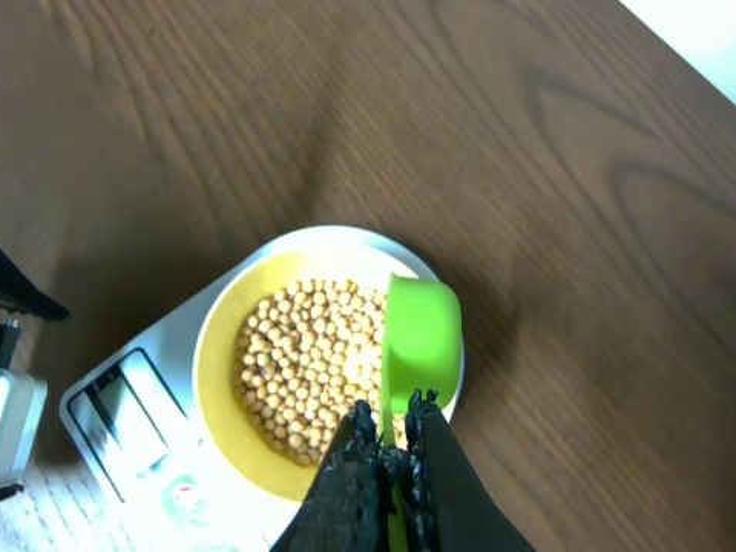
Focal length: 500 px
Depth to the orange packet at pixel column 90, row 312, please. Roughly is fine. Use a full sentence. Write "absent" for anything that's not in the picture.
absent

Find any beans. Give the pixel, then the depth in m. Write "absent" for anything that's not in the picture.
column 298, row 361, 0.26m

